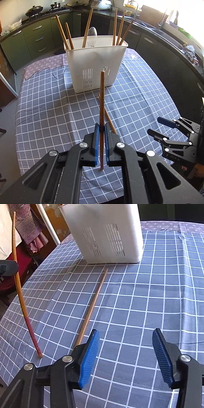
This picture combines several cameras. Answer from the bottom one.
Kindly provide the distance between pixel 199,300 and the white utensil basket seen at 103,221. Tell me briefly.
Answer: It's about 20.9cm.
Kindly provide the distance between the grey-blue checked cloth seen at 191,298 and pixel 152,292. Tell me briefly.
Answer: It's about 6.6cm.
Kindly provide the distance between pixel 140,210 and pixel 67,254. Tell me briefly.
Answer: It's about 155.5cm.
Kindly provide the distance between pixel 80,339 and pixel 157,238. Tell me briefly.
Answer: It's about 30.0cm.
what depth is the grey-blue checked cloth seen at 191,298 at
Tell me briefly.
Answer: Around 17.7cm.
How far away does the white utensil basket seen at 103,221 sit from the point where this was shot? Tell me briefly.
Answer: 20.4cm from the camera.
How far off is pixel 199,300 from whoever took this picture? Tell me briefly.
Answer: It's about 17.0cm away.
